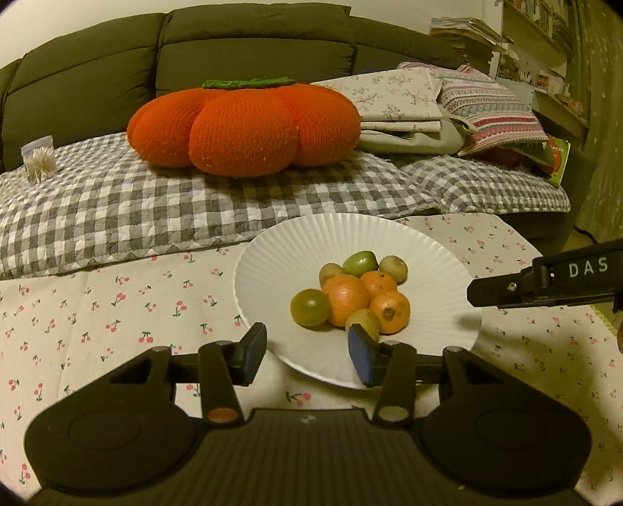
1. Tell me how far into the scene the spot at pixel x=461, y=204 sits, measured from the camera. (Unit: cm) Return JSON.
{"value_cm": 40.8}
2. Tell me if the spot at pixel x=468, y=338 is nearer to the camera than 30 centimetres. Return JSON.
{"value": true}
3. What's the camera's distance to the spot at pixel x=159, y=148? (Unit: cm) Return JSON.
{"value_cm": 29.0}
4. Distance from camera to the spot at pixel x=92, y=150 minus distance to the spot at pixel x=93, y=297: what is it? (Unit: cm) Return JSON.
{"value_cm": 24.3}
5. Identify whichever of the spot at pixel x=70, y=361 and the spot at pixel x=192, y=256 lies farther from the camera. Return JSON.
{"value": "spot at pixel x=192, y=256"}
